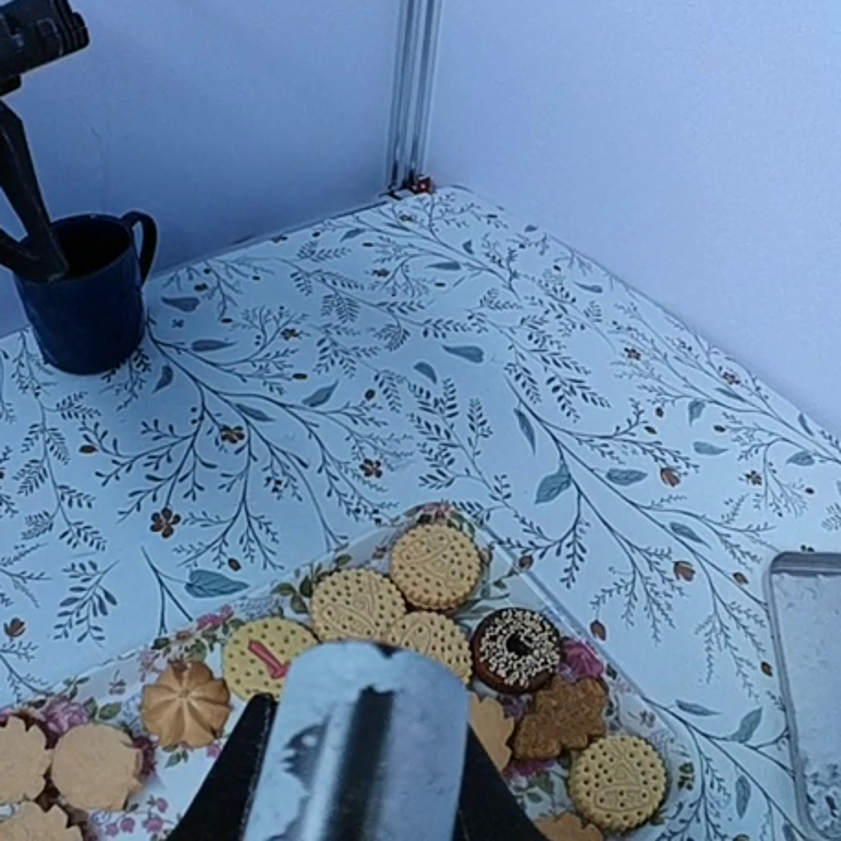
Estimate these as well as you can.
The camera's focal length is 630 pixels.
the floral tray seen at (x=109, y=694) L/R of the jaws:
left
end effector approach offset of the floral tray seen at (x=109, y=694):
4.6 inches
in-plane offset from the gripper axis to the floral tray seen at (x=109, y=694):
left: 4.4 inches; down: 6.1 inches
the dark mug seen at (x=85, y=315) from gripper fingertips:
13.9 inches
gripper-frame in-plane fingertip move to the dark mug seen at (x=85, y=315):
left: 6.6 inches; down: 1.1 inches
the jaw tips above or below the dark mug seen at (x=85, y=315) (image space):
below
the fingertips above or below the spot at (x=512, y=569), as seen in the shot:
below
